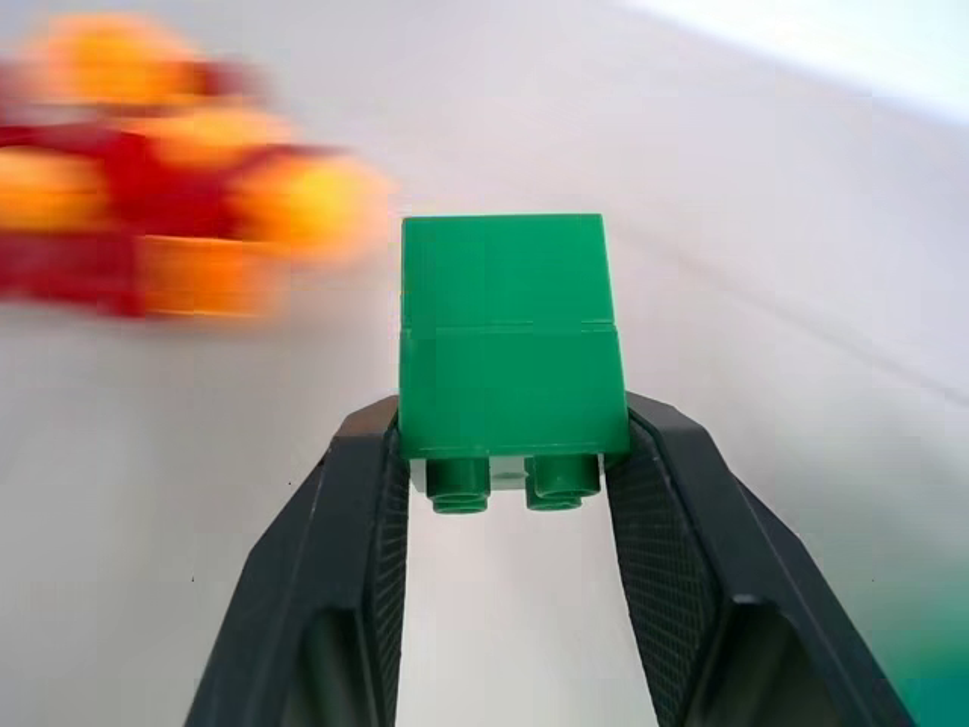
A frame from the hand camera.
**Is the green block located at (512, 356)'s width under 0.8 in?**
nope

